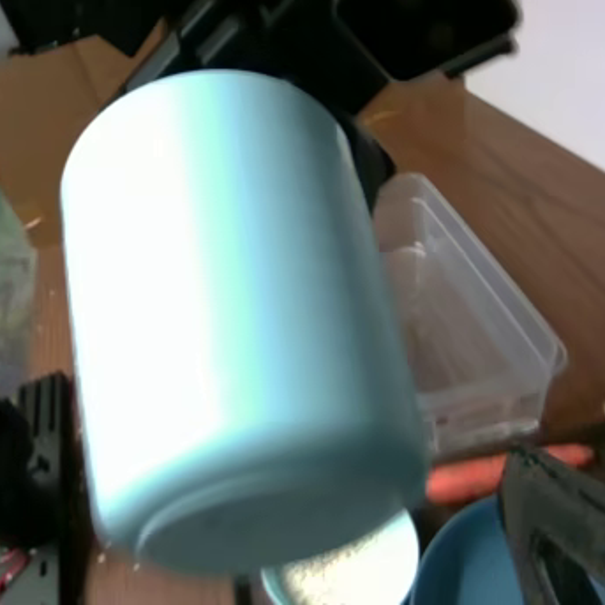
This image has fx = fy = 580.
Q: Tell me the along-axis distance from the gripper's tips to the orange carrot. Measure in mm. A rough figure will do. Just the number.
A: 283
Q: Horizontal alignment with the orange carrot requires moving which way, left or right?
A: right
